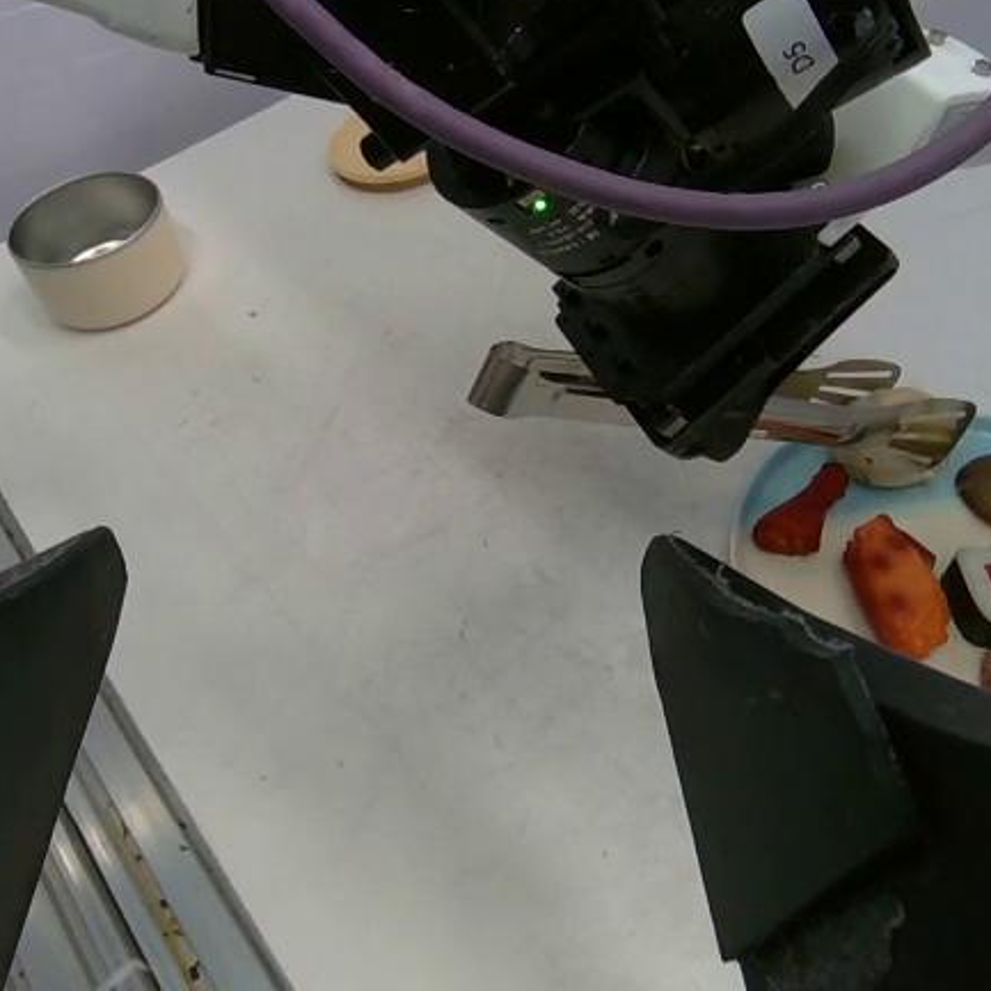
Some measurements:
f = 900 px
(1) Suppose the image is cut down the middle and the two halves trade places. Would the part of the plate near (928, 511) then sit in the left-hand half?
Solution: Yes
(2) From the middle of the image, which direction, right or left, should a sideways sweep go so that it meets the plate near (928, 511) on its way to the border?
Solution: Right
